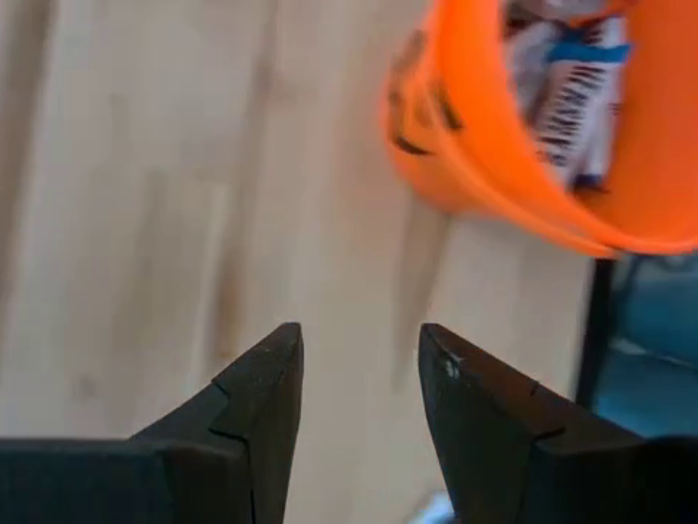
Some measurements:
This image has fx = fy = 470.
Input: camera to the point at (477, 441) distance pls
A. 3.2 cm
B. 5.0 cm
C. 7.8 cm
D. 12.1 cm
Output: C.
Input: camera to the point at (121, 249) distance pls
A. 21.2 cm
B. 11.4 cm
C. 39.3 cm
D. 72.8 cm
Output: A.
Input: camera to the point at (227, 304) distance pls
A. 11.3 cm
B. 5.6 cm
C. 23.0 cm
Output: C.
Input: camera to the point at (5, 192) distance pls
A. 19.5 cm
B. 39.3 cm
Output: A.
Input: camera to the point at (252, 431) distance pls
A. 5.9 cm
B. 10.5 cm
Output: A.
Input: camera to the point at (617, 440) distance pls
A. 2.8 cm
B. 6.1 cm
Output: B.
